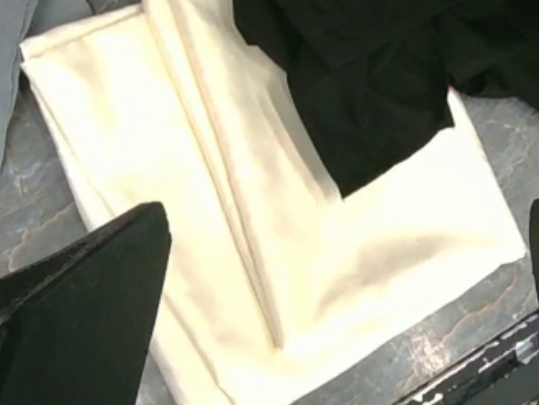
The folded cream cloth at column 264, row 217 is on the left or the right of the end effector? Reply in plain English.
Relative to the gripper, the folded cream cloth at column 264, row 217 is on the left.
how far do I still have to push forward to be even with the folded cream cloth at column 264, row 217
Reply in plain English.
Along the tool axis, the folded cream cloth at column 264, row 217 sits beyond the tool tip by 107 millimetres.
